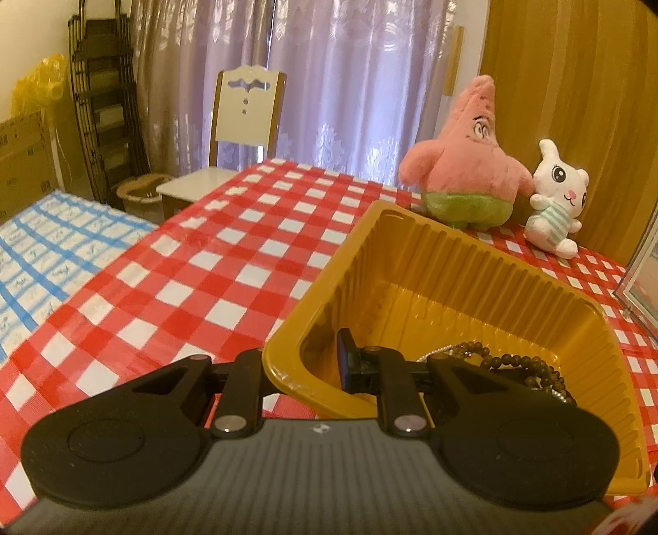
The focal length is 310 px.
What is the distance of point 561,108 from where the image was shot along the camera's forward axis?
0.360 metres

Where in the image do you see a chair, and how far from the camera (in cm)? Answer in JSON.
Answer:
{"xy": [243, 119], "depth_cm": 129.9}

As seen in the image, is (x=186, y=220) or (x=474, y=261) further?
(x=186, y=220)

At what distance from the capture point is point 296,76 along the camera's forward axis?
1.215 m

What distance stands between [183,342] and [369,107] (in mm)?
1297

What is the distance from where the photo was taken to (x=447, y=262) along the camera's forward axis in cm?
25.6

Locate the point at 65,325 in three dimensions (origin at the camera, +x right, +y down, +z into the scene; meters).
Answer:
(-0.218, 0.056, 0.190)

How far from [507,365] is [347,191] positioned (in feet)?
1.189

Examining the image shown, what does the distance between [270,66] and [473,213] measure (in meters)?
1.242

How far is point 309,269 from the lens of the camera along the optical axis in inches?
12.06

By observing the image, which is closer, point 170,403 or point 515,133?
point 170,403

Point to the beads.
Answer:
(516, 360)

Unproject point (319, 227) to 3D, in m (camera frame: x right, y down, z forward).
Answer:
(-0.003, -0.040, 0.378)

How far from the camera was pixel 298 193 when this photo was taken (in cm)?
45.4

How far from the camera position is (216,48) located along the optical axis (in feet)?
3.973

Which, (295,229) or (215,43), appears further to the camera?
(215,43)

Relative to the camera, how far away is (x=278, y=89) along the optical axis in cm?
119.5

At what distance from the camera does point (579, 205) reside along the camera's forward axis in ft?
1.191

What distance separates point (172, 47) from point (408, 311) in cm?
183.1
